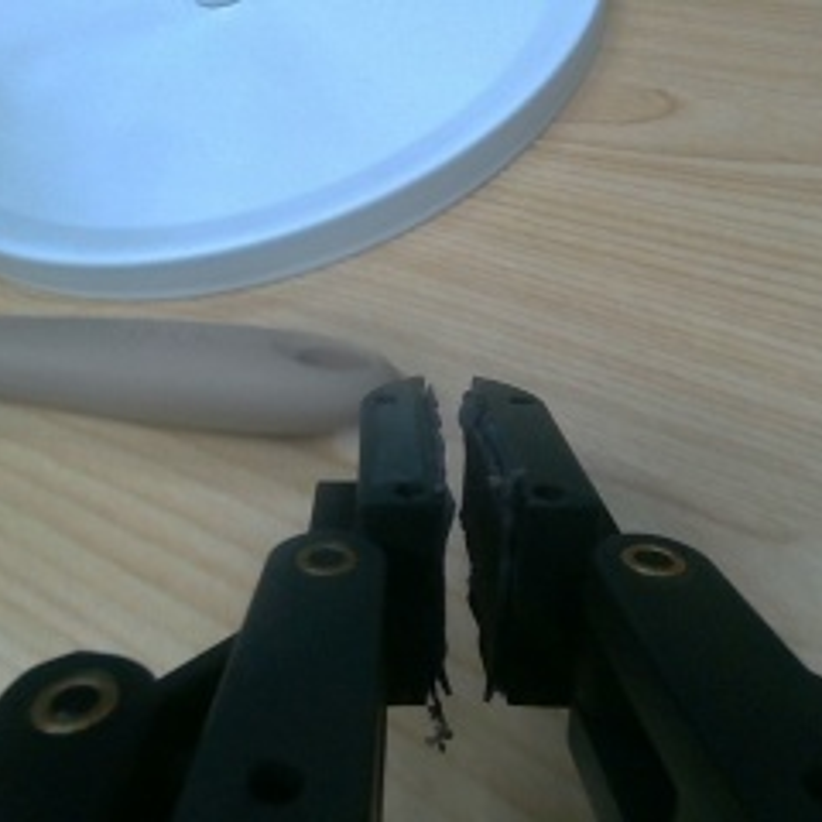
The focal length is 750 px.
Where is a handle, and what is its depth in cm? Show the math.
Location: (190, 375)
Endpoints: (122, 417), (132, 318)
Span in the image = sqrt((132 - 122)**2 + (417 - 318)**2) = 100 px
Real span ~ 1.9 cm
Depth = focal length * real span / span in the image = 750 * 1.9 / 100 = 14.2 cm
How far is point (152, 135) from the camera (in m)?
0.186
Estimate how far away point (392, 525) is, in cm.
7.6
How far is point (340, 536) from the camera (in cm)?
7.6
